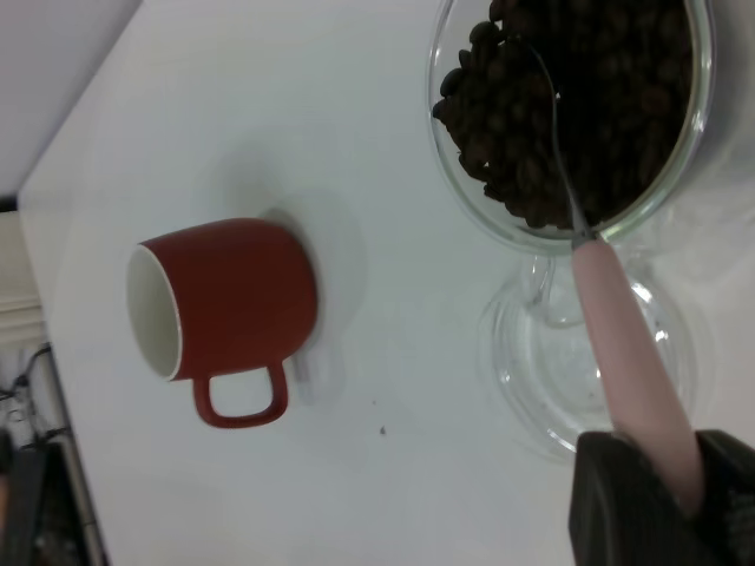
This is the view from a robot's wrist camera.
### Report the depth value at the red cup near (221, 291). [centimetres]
38.2 cm

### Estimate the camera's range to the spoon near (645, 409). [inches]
4.8 in

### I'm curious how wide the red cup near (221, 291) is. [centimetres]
10.7 cm

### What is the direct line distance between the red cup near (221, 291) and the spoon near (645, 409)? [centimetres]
29.0 cm

